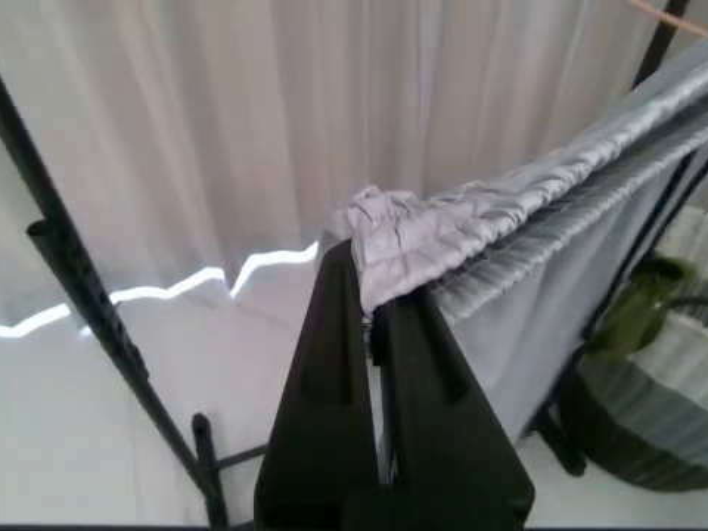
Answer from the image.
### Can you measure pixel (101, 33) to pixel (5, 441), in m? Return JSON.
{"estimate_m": 0.929}

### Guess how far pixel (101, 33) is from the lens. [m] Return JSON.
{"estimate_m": 0.887}

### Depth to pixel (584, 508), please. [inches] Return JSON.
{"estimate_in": 38.2}

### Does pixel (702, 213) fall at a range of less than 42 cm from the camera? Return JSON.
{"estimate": false}

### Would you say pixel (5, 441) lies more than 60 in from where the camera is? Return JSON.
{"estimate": false}

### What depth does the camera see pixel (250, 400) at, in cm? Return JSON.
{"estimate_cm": 113.0}

